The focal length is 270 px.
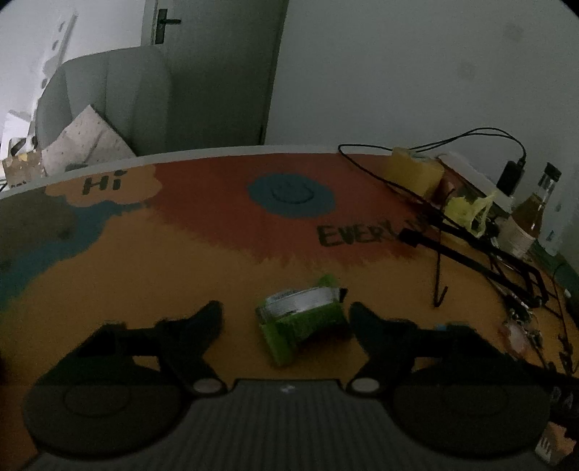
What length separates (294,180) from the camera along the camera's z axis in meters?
0.311

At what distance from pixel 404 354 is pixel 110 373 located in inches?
3.41

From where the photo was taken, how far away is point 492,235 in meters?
0.285

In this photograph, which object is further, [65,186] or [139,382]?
[65,186]

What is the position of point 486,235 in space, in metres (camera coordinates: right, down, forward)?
(0.261, -0.008, 0.282)

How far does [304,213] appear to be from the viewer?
10.27 inches

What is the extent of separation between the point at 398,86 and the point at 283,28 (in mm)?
1093

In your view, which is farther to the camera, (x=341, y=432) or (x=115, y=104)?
(x=115, y=104)

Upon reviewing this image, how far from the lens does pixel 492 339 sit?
172mm

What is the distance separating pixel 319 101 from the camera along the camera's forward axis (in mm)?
1173

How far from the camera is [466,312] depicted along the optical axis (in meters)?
0.193

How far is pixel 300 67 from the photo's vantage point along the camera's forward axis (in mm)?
1256

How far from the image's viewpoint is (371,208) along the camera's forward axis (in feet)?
0.955

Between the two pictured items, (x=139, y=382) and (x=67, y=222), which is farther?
(x=67, y=222)

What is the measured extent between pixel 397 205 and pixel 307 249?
15.7cm

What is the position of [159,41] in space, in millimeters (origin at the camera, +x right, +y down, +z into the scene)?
(-732, -1156, 1103)

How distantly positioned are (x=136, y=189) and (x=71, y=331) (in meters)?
0.169

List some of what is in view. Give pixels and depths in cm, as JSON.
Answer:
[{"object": "green snack packet", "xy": [302, 319], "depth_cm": 14.0}]
